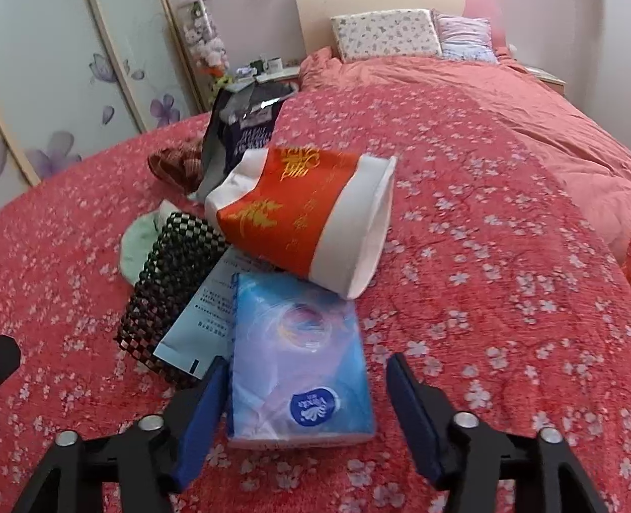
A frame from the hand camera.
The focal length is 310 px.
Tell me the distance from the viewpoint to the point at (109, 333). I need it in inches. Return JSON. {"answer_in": 6.4}
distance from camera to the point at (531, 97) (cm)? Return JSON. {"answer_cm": 108.0}
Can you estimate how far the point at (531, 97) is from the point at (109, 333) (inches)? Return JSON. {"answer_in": 66.8}
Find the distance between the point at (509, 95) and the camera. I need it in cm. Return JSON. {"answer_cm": 108.5}
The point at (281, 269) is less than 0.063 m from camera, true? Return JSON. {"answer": false}
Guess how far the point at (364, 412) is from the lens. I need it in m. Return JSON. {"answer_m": 0.100}
